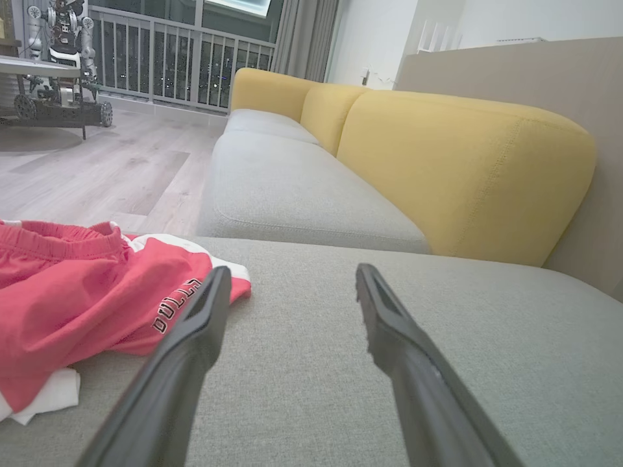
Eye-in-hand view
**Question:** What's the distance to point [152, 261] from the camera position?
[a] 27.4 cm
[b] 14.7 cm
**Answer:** [a]

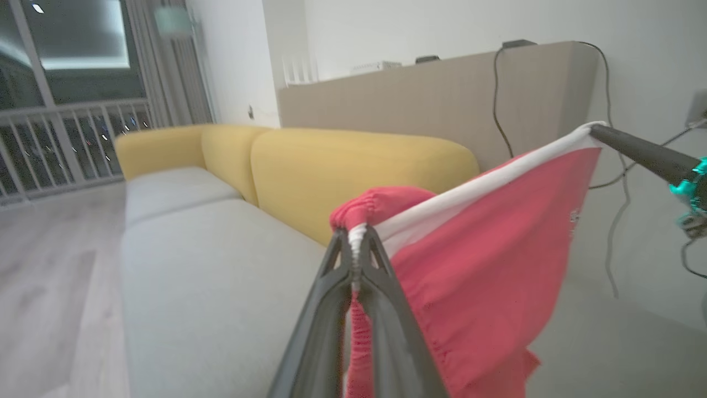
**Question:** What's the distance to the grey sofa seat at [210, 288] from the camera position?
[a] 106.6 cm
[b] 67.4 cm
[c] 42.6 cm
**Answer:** [b]

